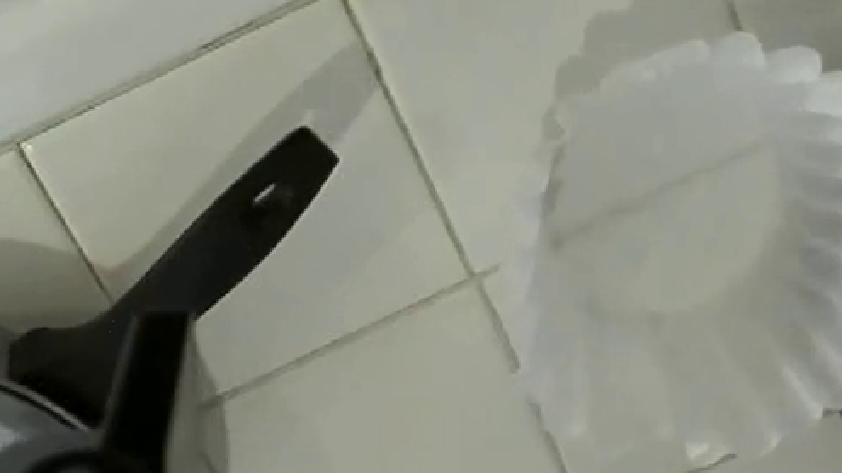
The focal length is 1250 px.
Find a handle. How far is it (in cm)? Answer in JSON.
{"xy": [65, 359], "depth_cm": 36.0}
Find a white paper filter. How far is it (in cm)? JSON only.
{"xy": [699, 283], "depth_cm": 43.0}
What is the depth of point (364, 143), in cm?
40.0
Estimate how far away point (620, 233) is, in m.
0.421
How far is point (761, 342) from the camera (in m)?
0.411
